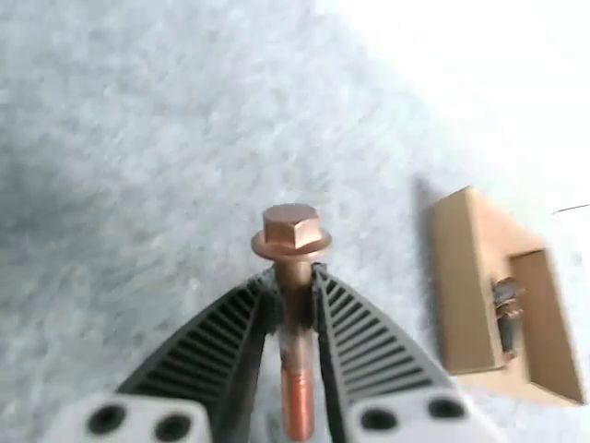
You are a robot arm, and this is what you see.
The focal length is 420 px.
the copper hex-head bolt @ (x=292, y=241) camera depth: 4.6 inches
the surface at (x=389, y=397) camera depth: 3.1 inches
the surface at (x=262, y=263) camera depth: 9.0 inches
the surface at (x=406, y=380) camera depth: 3.3 inches
